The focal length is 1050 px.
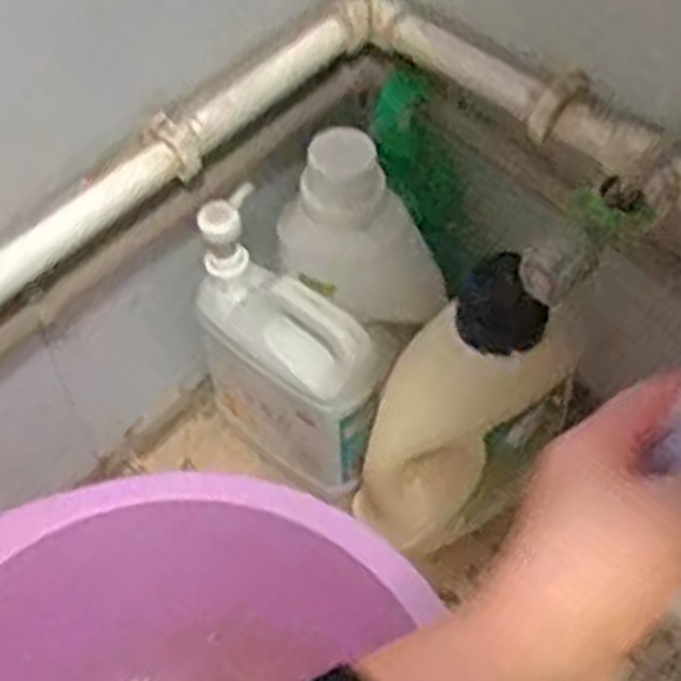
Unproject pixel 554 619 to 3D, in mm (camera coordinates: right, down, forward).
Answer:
(65, 85, 315)

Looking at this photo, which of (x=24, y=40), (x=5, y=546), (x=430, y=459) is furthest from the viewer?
(x=430, y=459)

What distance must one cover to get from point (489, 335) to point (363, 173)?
0.431 feet

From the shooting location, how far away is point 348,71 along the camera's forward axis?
73.2cm

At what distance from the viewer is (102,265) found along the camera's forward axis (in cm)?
67.0

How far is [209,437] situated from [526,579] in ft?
1.88

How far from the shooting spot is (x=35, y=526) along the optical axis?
0.63 metres

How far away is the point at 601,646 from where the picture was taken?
317mm

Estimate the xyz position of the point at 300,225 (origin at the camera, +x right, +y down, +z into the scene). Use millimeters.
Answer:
(-27, -77, 713)

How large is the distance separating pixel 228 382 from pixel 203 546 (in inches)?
6.41

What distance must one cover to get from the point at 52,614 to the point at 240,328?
230 millimetres

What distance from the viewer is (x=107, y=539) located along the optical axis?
0.65 meters

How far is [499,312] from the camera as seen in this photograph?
2.133 feet

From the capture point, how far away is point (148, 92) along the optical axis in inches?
25.25

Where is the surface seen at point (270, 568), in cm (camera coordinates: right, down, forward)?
(-4.7, 15.4, 69.6)

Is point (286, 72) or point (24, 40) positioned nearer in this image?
point (24, 40)

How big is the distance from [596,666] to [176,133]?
434 mm

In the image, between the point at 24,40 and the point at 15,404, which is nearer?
the point at 24,40

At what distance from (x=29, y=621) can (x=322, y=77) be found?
40.3 centimetres

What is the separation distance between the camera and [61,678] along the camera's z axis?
25.50 inches

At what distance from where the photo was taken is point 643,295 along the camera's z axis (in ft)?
2.10

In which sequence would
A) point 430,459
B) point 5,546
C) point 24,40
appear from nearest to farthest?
point 24,40, point 5,546, point 430,459

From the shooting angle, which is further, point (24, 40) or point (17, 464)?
point (17, 464)
